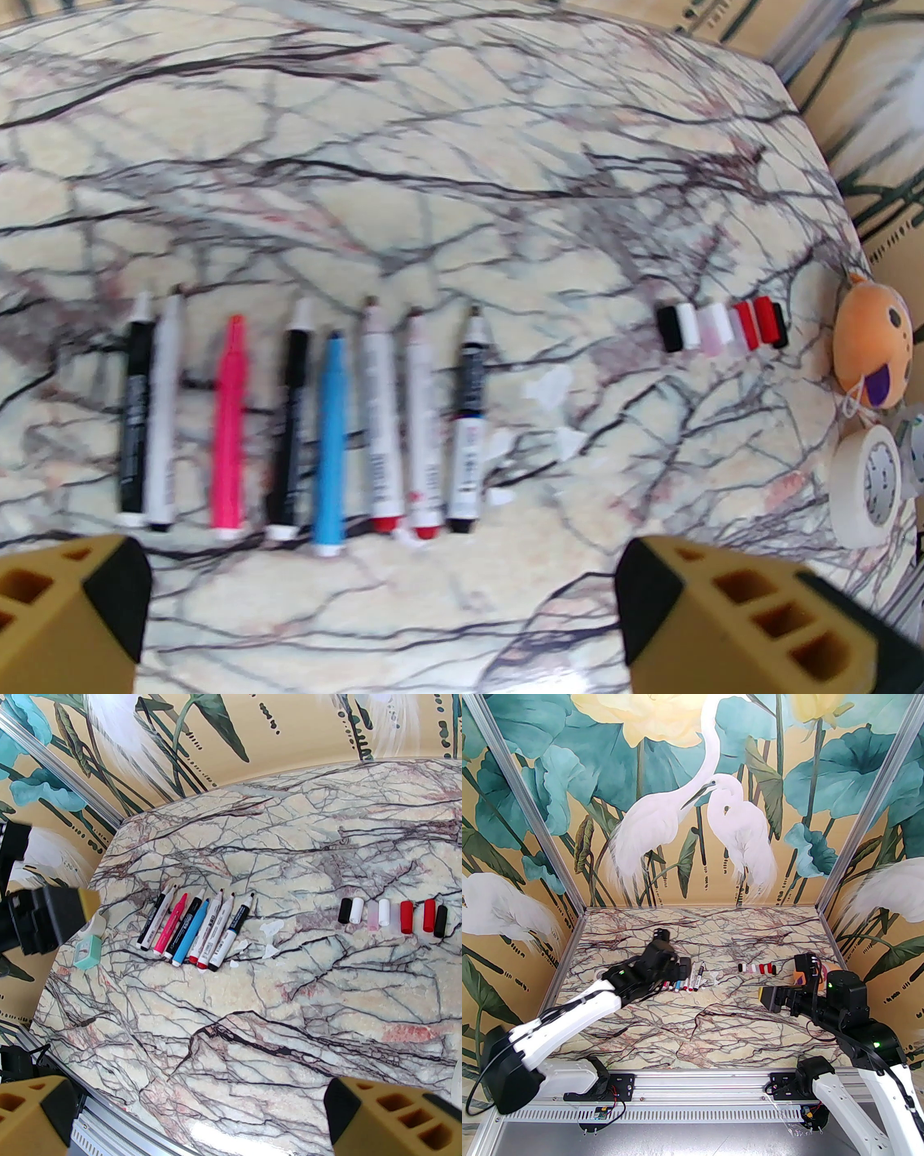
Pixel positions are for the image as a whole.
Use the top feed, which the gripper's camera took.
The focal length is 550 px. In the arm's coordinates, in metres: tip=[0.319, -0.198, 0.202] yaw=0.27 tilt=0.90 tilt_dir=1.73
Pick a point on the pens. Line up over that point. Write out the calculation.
Pens: pixel (289, 427)
Spot straight below the gripper: (312, 541)
Gap right in the picture ≈ -0.013 m
Gap up in the picture ≈ 0.060 m
Picture right, in the arm's axes = (cos(yaw), sin(yaw)) = (cos(0.27), sin(0.27)) = (0.964, 0.267)
Picture up, in the arm's axes = (-sin(yaw), cos(yaw)) = (-0.267, 0.964)
Move = gap right · picture right + gap up · picture up = -0.013 · (0.964, 0.267) + 0.060 · (-0.267, 0.964) = (-0.029, 0.054) m
Goal = tip + move = (0.319, -0.198) + (-0.029, 0.054) = (0.290, -0.144) m
Length of the move = √((-0.029)² + 0.054²) = 0.061 m
Already lined up (within 0.02 m)? 0.061 ≥ 0.02, so no
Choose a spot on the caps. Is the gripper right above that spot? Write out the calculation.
Caps: pixel (722, 325)
Spot straight below the gripper: (312, 541)
Gap right in the picture ≈ 0.292 m
Gap up in the picture ≈ 0.126 m
Picture right, in the arm's axes = (cos(yaw), sin(yaw)) = (cos(0.27), sin(0.27)) = (0.964, 0.267)
Picture up, in the arm's axes = (-sin(yaw), cos(yaw)) = (-0.267, 0.964)
Move = gap right · picture right + gap up · picture up = 0.292 · (0.964, 0.267) + 0.126 · (-0.267, 0.964) = (0.248, 0.199) m
Goal = tip + move = (0.319, -0.198) + (0.248, 0.199) = (0.567, 0.001) m
Length of the move = √(0.248² + 0.199²) = 0.318 m
Lined up (within 0.02 m)? 0.318 ≥ 0.02, so no
